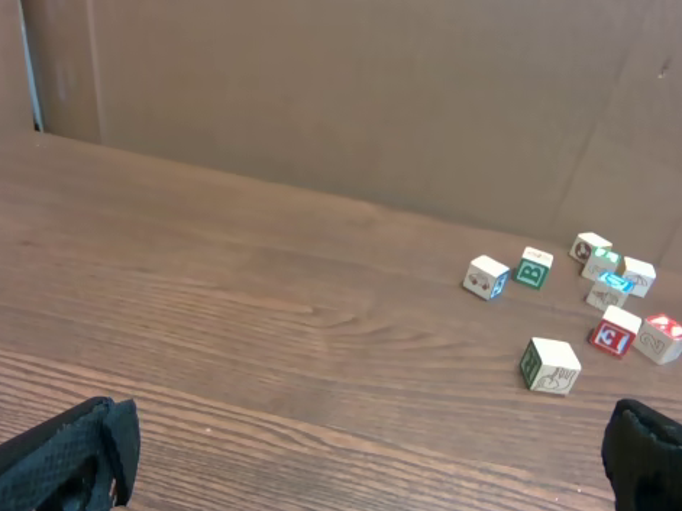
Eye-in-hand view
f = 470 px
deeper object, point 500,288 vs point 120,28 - point 120,28
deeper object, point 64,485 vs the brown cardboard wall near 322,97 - the brown cardboard wall near 322,97
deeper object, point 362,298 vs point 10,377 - point 362,298
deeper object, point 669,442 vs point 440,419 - point 440,419
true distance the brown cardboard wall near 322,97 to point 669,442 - 22.3 inches
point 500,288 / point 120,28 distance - 21.9 inches
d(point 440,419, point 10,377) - 10.9 inches
